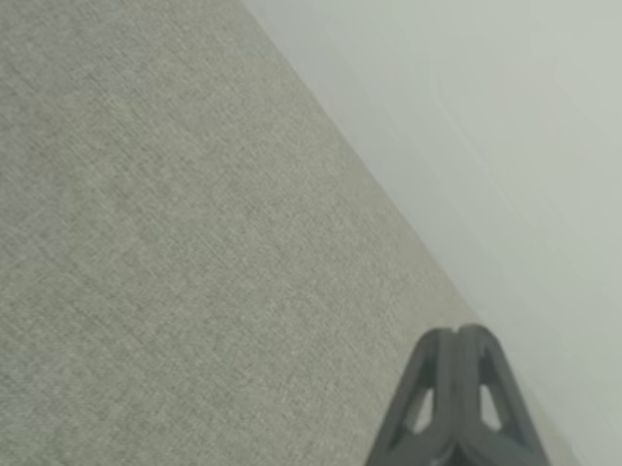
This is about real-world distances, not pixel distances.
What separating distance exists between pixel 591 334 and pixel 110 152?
0.579 metres

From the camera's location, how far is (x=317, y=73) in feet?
2.066

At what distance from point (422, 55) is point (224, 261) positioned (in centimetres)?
38.8

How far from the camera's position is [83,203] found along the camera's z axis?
0.233 metres

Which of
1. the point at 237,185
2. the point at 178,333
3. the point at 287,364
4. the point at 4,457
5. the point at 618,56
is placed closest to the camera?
the point at 4,457

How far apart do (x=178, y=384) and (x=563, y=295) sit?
21.16 inches

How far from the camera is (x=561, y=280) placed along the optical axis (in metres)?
0.651

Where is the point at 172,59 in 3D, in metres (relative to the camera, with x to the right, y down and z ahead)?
(-0.058, -0.075, 0.315)

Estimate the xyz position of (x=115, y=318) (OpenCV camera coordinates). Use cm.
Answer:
(-5.8, 2.7, 21.9)

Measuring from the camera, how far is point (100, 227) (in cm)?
23.3

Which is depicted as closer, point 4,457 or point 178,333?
point 4,457

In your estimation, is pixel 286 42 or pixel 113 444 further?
pixel 286 42

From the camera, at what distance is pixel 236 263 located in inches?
10.76

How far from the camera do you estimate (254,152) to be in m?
0.328

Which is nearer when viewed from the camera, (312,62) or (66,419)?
(66,419)

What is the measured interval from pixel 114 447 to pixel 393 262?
21.5 centimetres

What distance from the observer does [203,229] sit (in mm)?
269

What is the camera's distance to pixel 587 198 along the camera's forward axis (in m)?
0.602

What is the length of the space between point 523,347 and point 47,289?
1.957ft

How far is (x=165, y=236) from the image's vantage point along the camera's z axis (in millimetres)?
253

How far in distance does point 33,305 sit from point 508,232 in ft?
1.715

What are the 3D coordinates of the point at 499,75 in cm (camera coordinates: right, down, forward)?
(16.8, -14.5, 57.7)

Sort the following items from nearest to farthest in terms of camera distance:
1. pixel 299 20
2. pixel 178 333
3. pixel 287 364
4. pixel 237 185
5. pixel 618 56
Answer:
1. pixel 178 333
2. pixel 287 364
3. pixel 237 185
4. pixel 618 56
5. pixel 299 20
